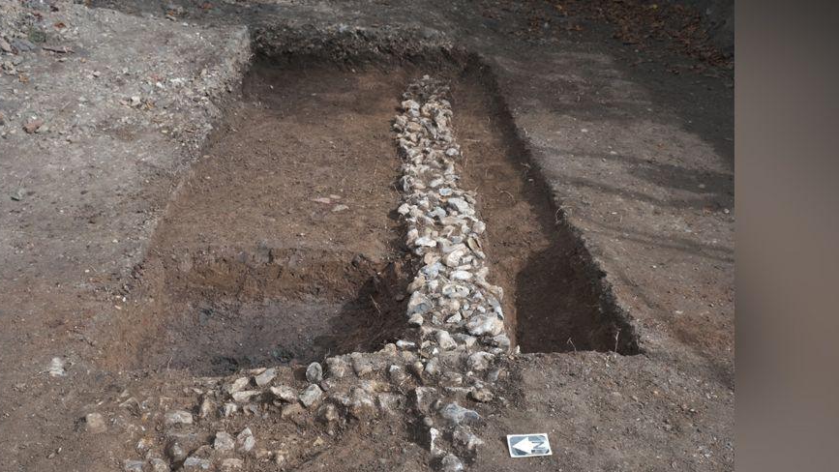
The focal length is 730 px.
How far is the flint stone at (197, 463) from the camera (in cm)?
335.8
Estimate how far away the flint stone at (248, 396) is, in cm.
382.1
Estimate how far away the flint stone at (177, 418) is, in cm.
368.8
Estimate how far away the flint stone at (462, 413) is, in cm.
358.2
